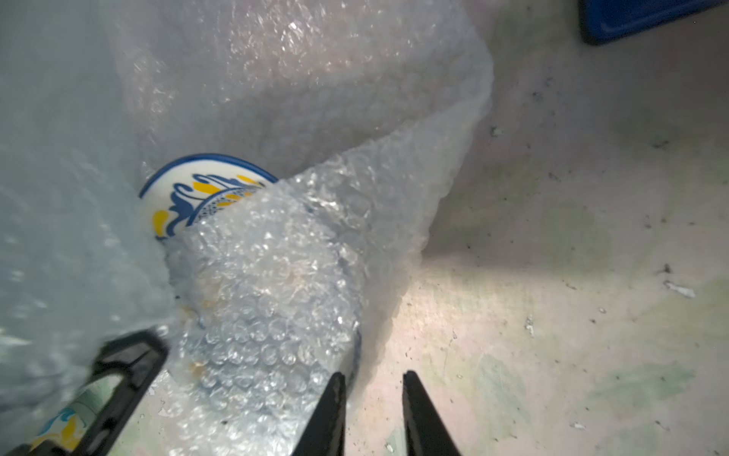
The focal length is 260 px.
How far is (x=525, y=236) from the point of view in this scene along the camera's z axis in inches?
4.85

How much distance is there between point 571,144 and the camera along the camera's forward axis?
0.110 meters

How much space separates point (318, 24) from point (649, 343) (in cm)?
21.3

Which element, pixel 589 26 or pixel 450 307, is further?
pixel 450 307

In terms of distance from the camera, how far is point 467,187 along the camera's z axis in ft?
0.412

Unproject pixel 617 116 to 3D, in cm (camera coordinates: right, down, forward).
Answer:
(10.3, -4.5, 10.4)

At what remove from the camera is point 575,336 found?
0.127 meters

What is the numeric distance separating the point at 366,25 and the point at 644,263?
0.162 m

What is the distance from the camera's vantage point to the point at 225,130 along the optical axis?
0.157 metres

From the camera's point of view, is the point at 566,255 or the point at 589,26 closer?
the point at 589,26

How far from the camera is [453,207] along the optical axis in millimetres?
130

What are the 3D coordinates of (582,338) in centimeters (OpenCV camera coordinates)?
(10.7, 4.8, 12.6)

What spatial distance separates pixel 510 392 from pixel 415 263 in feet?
0.280

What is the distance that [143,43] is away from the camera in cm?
16.1

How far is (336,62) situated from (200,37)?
3.46 inches

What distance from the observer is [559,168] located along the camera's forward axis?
4.46 inches

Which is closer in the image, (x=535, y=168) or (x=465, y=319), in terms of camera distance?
(x=535, y=168)

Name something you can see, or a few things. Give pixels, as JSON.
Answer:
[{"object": "translucent clear bubble wrap sheet", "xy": [267, 296]}]
